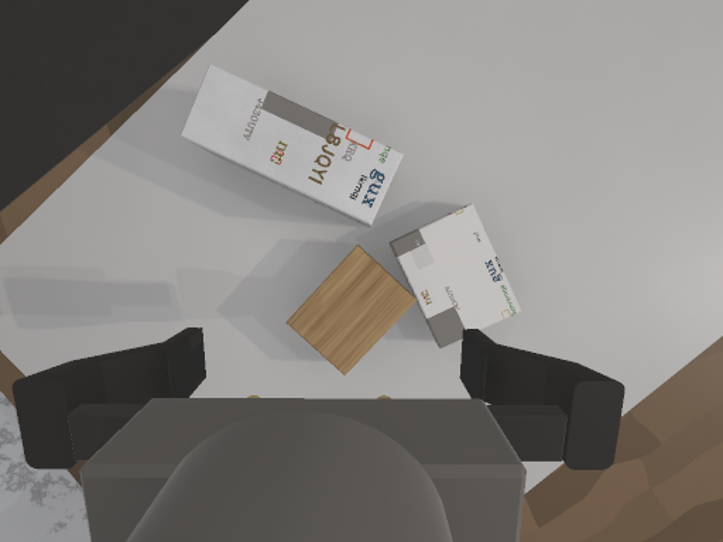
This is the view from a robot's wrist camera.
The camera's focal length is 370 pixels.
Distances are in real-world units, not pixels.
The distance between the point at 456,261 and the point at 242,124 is 13.5 cm.
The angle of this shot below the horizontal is 85°.
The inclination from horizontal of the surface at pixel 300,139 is 0°.
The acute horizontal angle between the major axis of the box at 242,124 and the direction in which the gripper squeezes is 24°.
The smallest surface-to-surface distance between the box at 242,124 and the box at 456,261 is 1.4 cm.
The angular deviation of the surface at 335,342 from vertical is 90°.
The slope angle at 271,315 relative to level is 0°.
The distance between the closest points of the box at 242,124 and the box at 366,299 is 1.2 cm.
